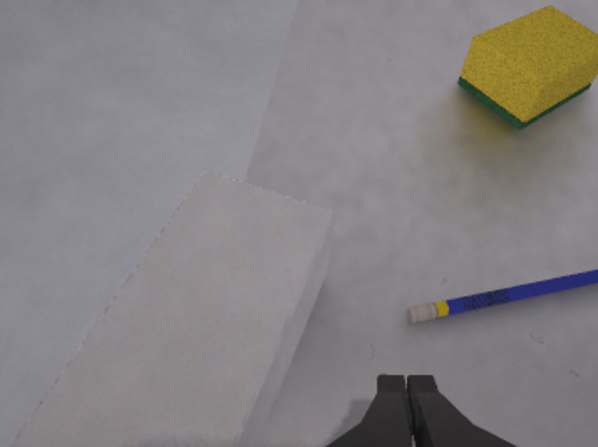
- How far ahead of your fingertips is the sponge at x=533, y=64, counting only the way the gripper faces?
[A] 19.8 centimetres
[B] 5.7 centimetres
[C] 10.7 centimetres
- A
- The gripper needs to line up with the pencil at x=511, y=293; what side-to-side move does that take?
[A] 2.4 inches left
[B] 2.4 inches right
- B
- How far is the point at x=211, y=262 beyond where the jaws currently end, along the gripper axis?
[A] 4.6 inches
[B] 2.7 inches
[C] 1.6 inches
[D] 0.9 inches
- C
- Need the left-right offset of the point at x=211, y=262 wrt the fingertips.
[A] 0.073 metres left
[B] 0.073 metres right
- A
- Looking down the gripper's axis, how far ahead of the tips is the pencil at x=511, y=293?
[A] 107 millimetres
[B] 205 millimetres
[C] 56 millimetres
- A
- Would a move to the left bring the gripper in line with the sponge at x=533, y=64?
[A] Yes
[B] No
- B
